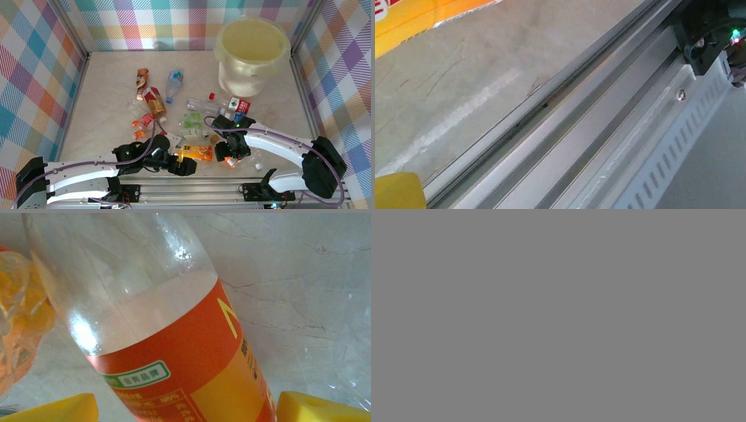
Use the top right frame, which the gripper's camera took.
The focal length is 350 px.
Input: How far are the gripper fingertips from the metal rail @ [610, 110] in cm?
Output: Approximately 16.7 centimetres.
